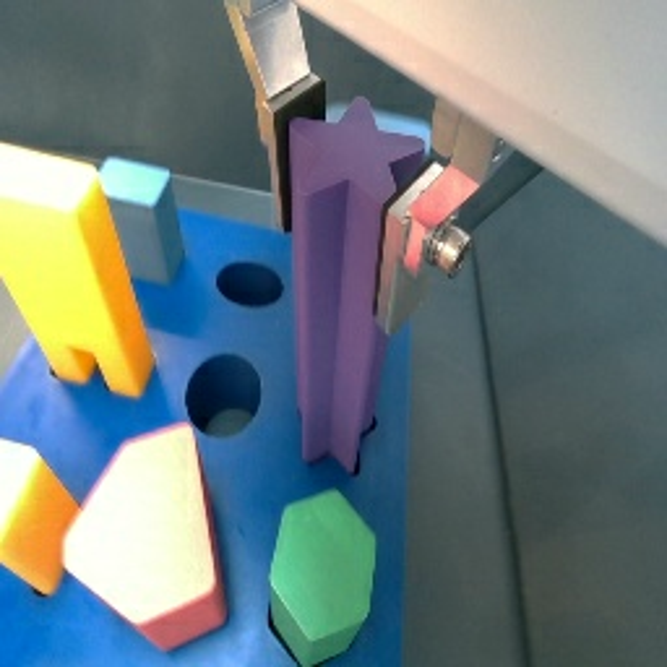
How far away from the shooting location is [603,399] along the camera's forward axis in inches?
9.49

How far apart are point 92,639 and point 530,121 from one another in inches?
8.30

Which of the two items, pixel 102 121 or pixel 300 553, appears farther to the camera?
pixel 102 121

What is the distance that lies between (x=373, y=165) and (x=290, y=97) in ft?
0.115

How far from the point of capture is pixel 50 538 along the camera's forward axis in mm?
171

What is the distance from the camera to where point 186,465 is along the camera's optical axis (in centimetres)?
15.9

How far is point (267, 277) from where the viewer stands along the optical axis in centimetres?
28.8

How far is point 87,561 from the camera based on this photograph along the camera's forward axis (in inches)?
5.50

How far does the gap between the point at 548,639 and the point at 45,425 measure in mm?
282

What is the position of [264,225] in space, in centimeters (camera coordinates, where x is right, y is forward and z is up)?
(-5.8, 38.0, 7.6)

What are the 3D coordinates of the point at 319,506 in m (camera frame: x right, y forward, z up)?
(-0.003, 0.156, -0.050)

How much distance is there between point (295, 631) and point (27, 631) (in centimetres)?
12.0

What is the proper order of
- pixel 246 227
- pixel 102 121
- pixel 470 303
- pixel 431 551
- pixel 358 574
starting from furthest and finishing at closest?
pixel 102 121
pixel 470 303
pixel 246 227
pixel 431 551
pixel 358 574

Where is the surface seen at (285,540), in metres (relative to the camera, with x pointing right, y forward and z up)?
(-0.015, 0.149, -0.057)

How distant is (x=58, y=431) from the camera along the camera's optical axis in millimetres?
214

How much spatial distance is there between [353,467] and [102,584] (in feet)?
0.390

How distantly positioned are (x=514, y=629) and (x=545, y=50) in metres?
0.248

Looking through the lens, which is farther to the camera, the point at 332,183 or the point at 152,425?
the point at 152,425

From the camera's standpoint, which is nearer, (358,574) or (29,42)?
(358,574)

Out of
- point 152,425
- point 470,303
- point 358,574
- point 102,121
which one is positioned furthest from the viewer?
point 102,121

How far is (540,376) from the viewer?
0.908 feet

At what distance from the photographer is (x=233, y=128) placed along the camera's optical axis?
37.9 centimetres

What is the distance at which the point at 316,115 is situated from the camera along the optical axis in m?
0.142
